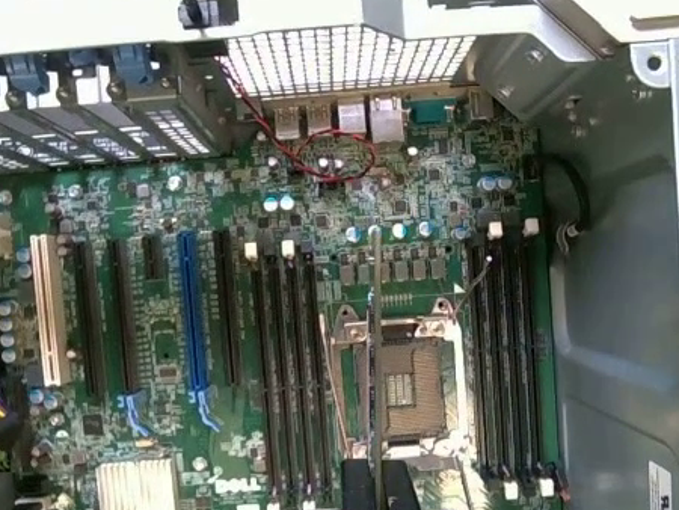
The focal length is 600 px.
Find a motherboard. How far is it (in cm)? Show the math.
Position in the image: (183, 307)
Opposite edges: (3, 358), (550, 312)
Size in the image = √((550 - 3)² + (358 - 312)²) = 549 px
True size ≈ 32.0 cm
Depth = focal length × true size / size in the image = 600 × 32.0 / 549 = 35.0 cm
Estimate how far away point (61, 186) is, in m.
0.348
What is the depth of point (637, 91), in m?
0.215
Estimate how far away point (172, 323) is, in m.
0.351
